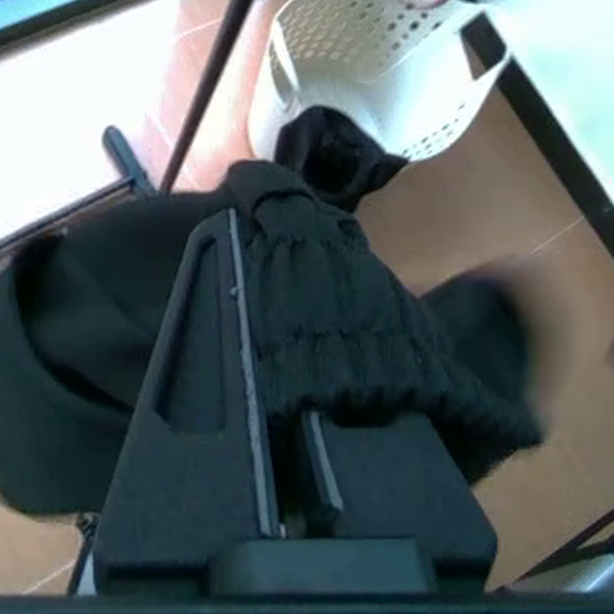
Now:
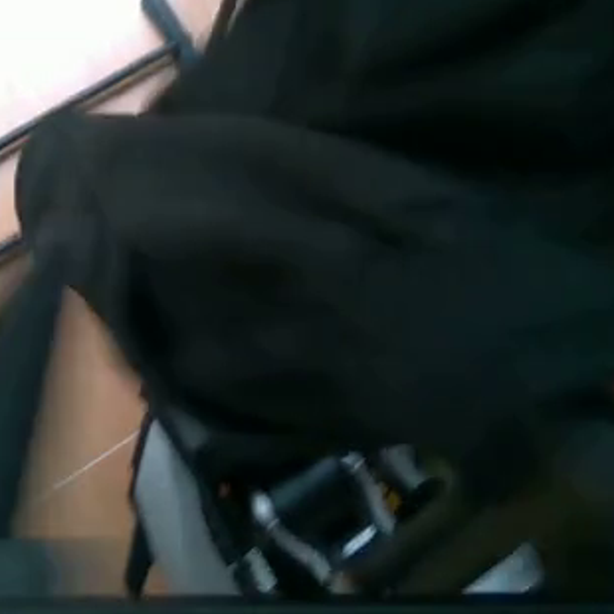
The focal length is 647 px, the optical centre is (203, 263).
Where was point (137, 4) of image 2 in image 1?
[99, 142]
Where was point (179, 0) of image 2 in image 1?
[137, 141]
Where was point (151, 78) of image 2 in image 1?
[111, 204]
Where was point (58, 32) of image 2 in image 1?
[23, 163]
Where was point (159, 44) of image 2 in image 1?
[118, 178]
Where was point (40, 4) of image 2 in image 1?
[8, 137]
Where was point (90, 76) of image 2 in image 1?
[56, 203]
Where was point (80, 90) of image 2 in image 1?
[40, 216]
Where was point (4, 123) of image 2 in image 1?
out of view
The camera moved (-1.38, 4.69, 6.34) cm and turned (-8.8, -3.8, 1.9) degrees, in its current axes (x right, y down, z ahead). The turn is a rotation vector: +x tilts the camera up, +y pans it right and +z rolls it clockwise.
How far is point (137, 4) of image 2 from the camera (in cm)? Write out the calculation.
Same point in image 1: (99, 142)
Lens distortion: small
Without the rotation = (99, 142) rotated by (8.8, 3.8, -1.9) degrees = (134, 40)
Shift in y = 40 - 4 = 36 px
Pixels from centre = 40 - 263 = -223 px
Depth = (focal length · move down - pixels from centre · move ahead) / shift = (647 · 4.69 - (-223) · 6.34) / 36 = (3034.43 - (-1413.82)) / 36 = 4448.25 / 36 = 123.6 cm
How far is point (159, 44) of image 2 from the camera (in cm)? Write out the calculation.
Same point in image 1: (118, 178)
Lens distortion: small
Without the rotation = (118, 178) rotated by (8.8, 3.8, -1.9) degrees = (155, 77)
Shift in y = 77 - 44 = 33 px
Pixels from centre = 77 - 263 = -186 px
Depth = (focal length · move down - pixels from centre · move ahead) / shift = (647 · 4.69 - (-186) · 6.34) / 33 = (3034.43 - (-1179.24)) / 33 = 4213.67 / 33 = 127.7 cm
